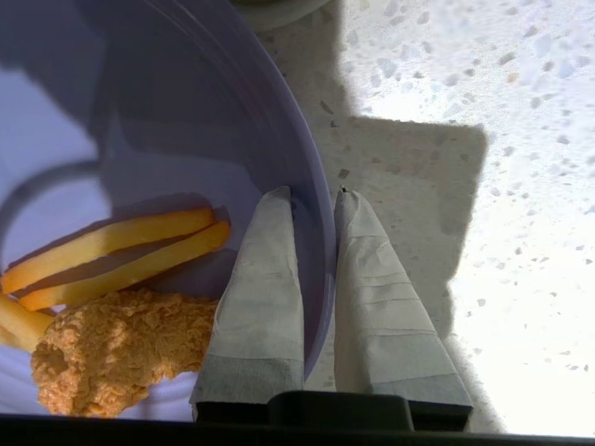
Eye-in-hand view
Q: I'd like the distance from the camera to the fries at (x=118, y=239). Measure in cm.
A: 14.7
Q: Would you say point (x=416, y=100) lies more than 9cm from where the camera is? Yes or no?
A: Yes
Q: Point (x=157, y=336) or point (x=2, y=384), farther from camera?
A: point (x=2, y=384)
Q: I want to know how far the fries at (x=118, y=239) is from point (x=416, y=100). Measure in cm.
A: 11.4
Q: Does the camera see point (x=496, y=20) at a greater distance than point (x=502, y=422)? Yes or no?
A: No
